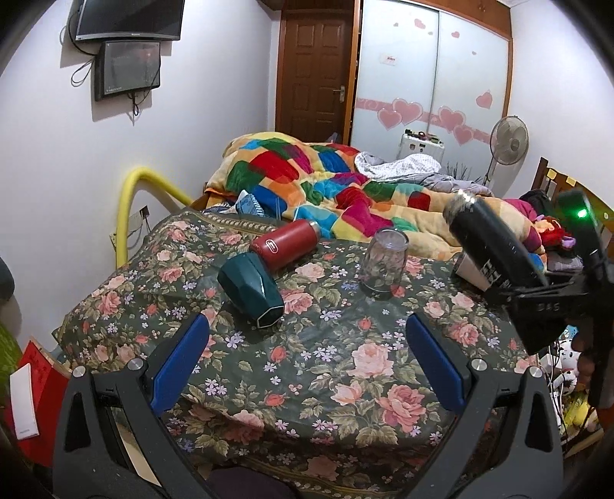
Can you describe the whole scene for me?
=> A table with a dark floral cover stands in a bedroom, with a few drink containers on it. Behind it is a bed with a colourful patchwork quilt, along with a wardrobe decorated with hearts and a fan. Black gripper jaws with blue pads reach in from the bottom, and another black gripper is holding a dark bottle on the right.
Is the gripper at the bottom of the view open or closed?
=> The gripper is open.
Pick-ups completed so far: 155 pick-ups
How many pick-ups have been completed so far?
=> 155 pick-ups
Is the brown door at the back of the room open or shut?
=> Shut
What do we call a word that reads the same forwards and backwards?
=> A word that reads the same both ways is called a palindrome.
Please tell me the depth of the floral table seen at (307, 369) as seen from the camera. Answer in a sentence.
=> The depth of the floral table seen at (307, 369) is 259mm.
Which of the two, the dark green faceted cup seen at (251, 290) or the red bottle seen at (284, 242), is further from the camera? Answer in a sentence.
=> For the dark green faceted cup seen at (251, 290) versus the red bottle seen at (284, 242), the deeper object is the red bottle.
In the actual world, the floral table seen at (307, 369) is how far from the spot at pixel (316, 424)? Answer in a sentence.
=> The 3D distance between the floral table seen at (307, 369) and the spot at pixel (316, 424) comes to 72mm.
